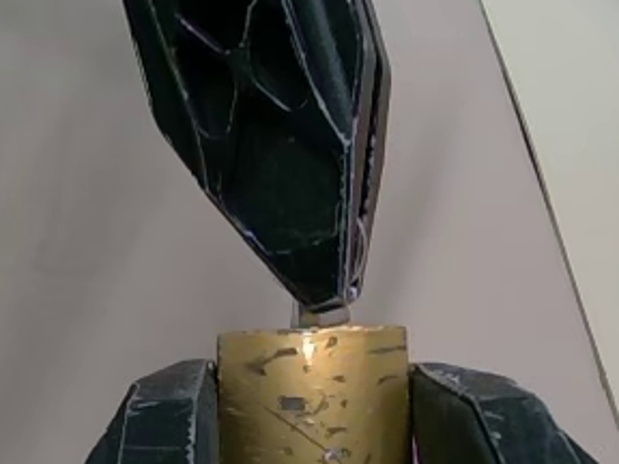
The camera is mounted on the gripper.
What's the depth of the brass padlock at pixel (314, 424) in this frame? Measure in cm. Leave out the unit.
10
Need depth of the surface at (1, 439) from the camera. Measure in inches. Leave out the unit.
7
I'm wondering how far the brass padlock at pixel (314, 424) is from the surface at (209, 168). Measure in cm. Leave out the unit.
3
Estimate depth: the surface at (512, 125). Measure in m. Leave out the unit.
0.32
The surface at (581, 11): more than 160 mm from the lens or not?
yes
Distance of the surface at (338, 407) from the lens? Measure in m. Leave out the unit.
0.10
